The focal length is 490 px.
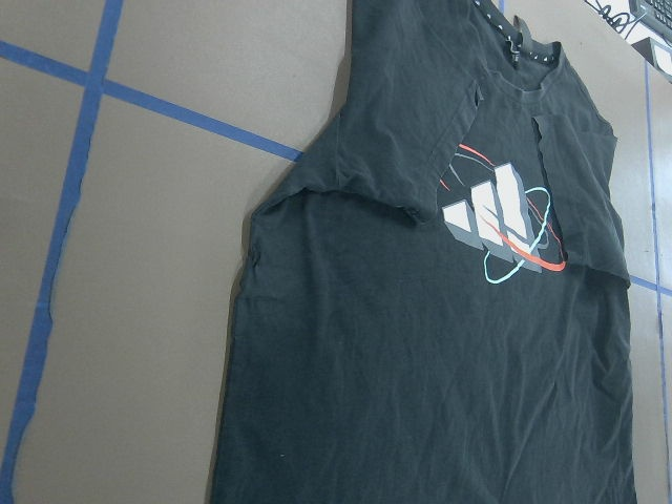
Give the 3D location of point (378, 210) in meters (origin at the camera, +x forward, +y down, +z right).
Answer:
(0.418, -0.038, 0.036)

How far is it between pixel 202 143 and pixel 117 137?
0.180ft

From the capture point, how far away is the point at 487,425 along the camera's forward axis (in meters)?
0.460

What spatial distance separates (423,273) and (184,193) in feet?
0.726

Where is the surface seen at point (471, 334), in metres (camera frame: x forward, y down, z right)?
(0.466, 0.076, 0.129)

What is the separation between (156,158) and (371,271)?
0.186 metres

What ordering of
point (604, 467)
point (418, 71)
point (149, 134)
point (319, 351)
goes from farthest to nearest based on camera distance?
point (604, 467) > point (418, 71) > point (319, 351) > point (149, 134)

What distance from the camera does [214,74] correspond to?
1.138ft

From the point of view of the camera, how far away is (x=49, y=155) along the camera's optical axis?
278 mm

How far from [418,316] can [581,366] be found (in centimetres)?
27.5

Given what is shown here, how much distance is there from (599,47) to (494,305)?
0.488m

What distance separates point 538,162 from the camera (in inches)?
22.80

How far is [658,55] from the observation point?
974 mm

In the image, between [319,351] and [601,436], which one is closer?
[319,351]

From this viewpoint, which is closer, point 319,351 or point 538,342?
point 319,351

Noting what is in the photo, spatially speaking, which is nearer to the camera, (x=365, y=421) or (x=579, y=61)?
(x=365, y=421)

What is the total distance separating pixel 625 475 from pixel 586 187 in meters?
0.360

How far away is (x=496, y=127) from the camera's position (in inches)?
21.10

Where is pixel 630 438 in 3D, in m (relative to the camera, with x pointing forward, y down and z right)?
(0.612, 0.231, 0.370)

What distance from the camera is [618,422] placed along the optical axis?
1.961 feet

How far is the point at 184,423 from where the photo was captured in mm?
304

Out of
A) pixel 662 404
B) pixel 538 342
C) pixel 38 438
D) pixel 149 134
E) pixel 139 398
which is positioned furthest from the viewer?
pixel 662 404

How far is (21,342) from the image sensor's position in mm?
259
